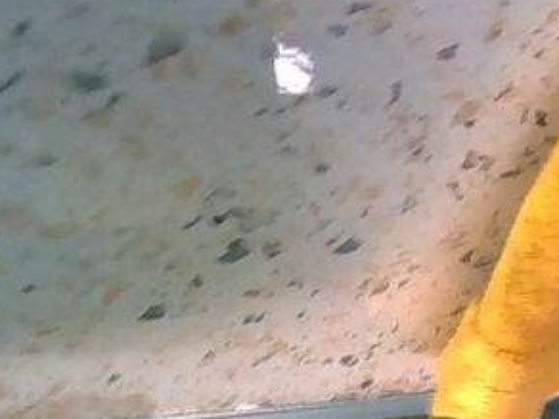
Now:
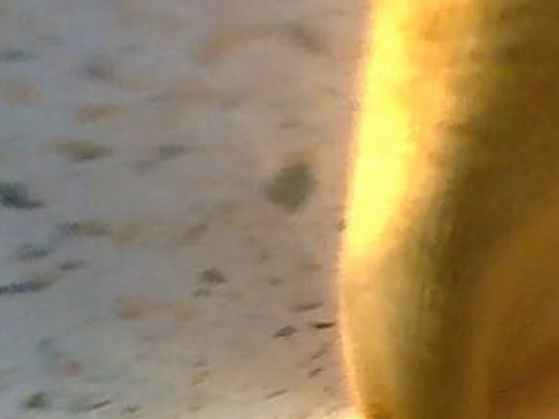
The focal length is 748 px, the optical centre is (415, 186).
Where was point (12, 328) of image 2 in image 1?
[488, 200]
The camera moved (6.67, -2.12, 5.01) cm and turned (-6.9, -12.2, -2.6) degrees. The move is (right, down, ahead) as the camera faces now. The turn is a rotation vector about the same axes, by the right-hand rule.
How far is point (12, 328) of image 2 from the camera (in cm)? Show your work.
Same point in image 1: (488, 200)
Lens distortion: small
Without the rotation = (488, 200) rotated by (6.9, 12.2, 2.6) degrees = (657, 115)
Parallax in x = 657 - 12 = 645 px
Pixels from centre = 657 - 415 = 242 px
Depth = (focal length × move right - pixels from centre × move ahead) / parallax = (748 × 6.67 - 242 × 5.01) / 645 = (4989.16 - 1212.42) / 645 = 3776.74 / 645 = 5.9 cm
